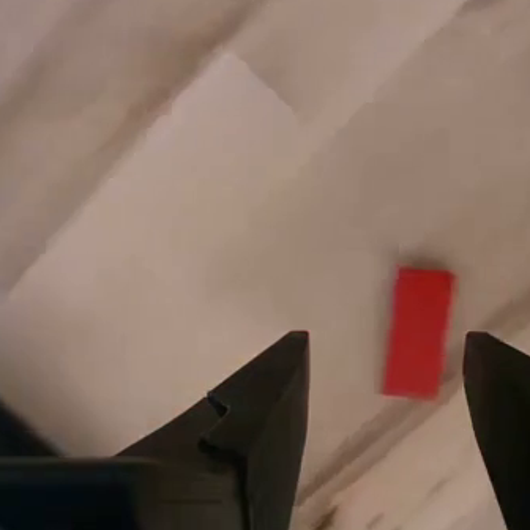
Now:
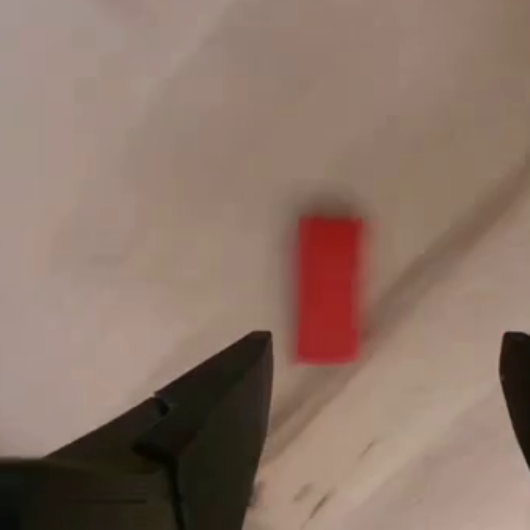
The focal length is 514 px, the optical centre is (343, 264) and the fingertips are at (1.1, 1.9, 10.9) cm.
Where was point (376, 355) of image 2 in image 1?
[454, 397]
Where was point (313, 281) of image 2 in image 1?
[406, 323]
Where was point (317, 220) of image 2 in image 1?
[414, 271]
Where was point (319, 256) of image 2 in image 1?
[411, 303]
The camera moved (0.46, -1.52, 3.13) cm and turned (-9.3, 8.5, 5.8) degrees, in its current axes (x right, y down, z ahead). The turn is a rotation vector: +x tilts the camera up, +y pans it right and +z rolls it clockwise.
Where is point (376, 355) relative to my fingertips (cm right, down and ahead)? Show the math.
Same point in image 1: (454, 397)
Lens distortion: small
Corrected for the turn = (454, 397) rotated by (9.3, -8.5, -5.8) degrees = (382, 301)
Shift in y = 301 - 355 = -54 px
Pixels from centre = 301 - 264 = 37 px
Depth = (focal length * move down - pixels from centre * move ahead) / shift = (514 * (-1.52) - 37 * 3.13) / (-54) = (-781.28 - 115.81) / (-54) = -897.09 / (-54) = 16.6 cm
Right of the camera = (x - centre x) * depth / focal length = (376 - 343) * 16.6 / 514 = 1.1 cm
Down from the camera = (y - centre y) * depth / focal length = (355 - 264) * 16.6 / 514 = 2.9 cm
From the fingertips = (right, down, depth) - fingertips = (1.1, 2.9, 16.6) - (1.1, 1.9, 10.9) = (0.0, 1.0, 5.7) cm
Would the fingertips close on that exact spot? no
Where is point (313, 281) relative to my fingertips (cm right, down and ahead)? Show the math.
Same point in image 1: (406, 323)
Lens distortion: small
Corrected for the turn = (406, 323) rotated by (9.3, -8.5, -5.8) degrees = (331, 236)
Shift in y = 236 - 281 = -45 px
Pixels from centre = 236 - 264 = -28 px
Depth = (focal length * move down - pixels from centre * move ahead) / shift = (514 * (-1.52) - (-28) * 3.13) / (-45) = (-781.28 - (-87.64)) / (-45) = -693.64 / (-45) = 15.4 cm
Right of the camera = (x - centre x) * depth / focal length = (313 - 343) * 15.4 / 514 = -0.9 cm
Down from the camera = (y - centre y) * depth / focal length = (281 - 264) * 15.4 / 514 = 0.5 cm
From the fingertips = (right, down, depth) - fingertips = (-0.9, 0.5, 15.4) - (1.1, 1.9, 10.9) = (-2.0, -1.4, 4.5) cm
Would the fingertips close on that exact spot? no
